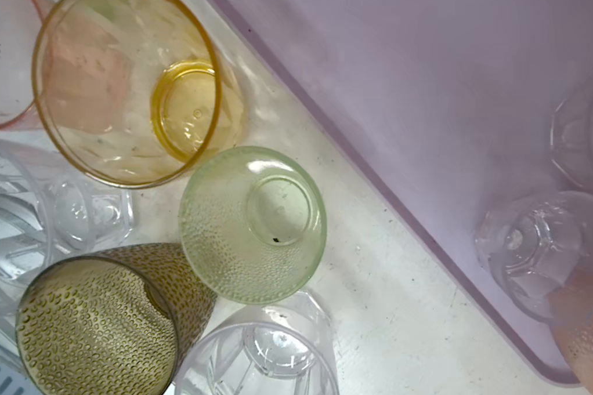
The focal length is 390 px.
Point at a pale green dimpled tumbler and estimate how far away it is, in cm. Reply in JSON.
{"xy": [253, 207], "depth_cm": 19.3}
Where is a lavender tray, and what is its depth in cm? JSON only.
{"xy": [427, 11], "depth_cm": 24.5}
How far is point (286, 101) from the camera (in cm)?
25.6
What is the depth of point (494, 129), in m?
0.256
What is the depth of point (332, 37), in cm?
24.9
